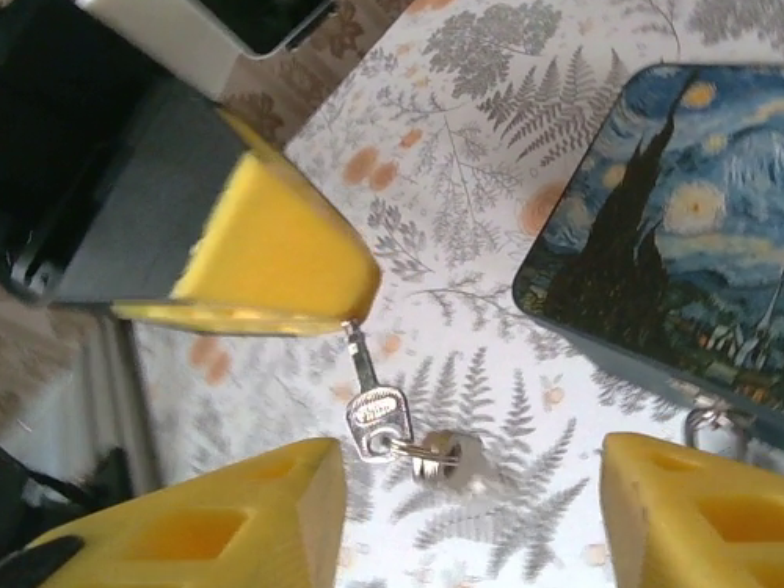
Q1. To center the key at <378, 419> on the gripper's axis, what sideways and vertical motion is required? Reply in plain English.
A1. Move the gripper 2.0 cm left and 2.1 cm down.

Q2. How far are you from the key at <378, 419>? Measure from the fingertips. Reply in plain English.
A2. 4.4 cm from the fingertips.

